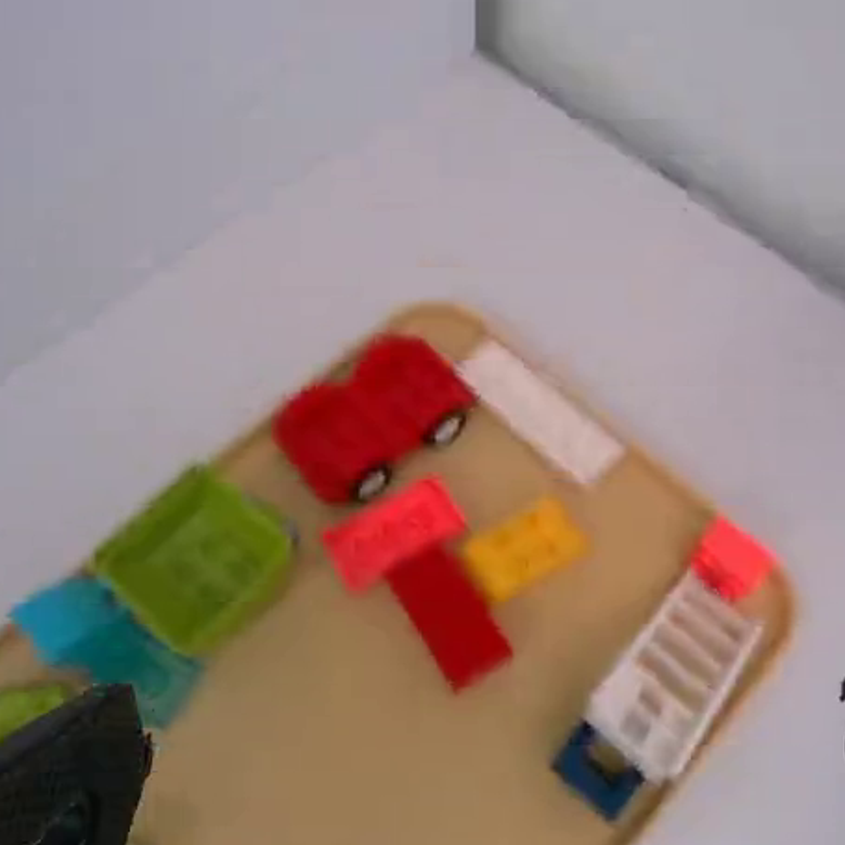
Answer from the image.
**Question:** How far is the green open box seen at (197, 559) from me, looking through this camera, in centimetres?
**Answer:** Roughly 33.9 centimetres

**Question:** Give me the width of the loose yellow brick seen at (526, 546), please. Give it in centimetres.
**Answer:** Roughly 3.4 centimetres

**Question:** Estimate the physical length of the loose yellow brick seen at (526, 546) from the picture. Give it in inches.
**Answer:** Roughly 2.1 inches

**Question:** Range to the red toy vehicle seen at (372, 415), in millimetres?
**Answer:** Roughly 369 millimetres

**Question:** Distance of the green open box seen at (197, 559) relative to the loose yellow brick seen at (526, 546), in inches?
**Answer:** Roughly 6.1 inches

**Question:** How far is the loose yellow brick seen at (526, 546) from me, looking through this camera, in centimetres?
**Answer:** Roughly 34.6 centimetres

